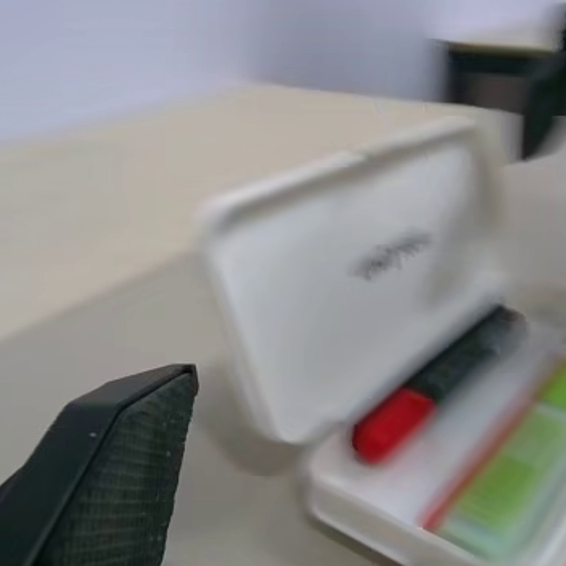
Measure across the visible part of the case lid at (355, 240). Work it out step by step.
Real size ≈ 9.0 cm
Opposite edges: (328, 157), (401, 378)
Size in pixels = sqrt((401 - 328)^2 + (378 - 157)^2) = 233 px
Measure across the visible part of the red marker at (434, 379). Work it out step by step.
Real size ≈ 1.6 cm
Opposite edges: (422, 366), (448, 395)
Size in pixels = sqrt((448 - 422)^2 + (395 - 366)^2) = 39 px
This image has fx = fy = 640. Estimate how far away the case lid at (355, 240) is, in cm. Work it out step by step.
Distance = focal length * real size / size in pixels = 640 * 9.0 / 233 = 24.7 cm
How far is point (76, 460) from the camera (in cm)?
6.7
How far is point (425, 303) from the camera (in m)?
0.272
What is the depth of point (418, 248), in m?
0.263
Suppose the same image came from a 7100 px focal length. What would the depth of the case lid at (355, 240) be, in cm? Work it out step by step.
Distance = focal length * real size / size in pixels = 7100 * 9.0 / 233 = 274.2 cm
